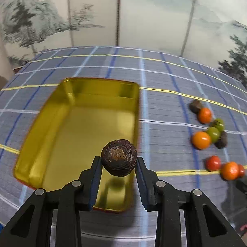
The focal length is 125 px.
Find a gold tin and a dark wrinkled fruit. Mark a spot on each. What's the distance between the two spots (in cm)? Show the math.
Gold tin: pixel (68, 120), depth: about 24.3 cm
Dark wrinkled fruit: pixel (119, 157), depth: about 10.7 cm
Gap across the image: about 11.0 cm
Depth gap = 24.3 - 10.7 = 13.6 cm
Straight-line distance = sqrt(gap across the image^2 + depth gap^2) = sqrt(11.0^2 + 13.6^2) = 17.5 cm
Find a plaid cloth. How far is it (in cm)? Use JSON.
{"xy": [168, 116], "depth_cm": 26.1}
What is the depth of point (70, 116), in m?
0.250
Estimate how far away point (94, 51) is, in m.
0.471
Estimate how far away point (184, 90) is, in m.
0.325
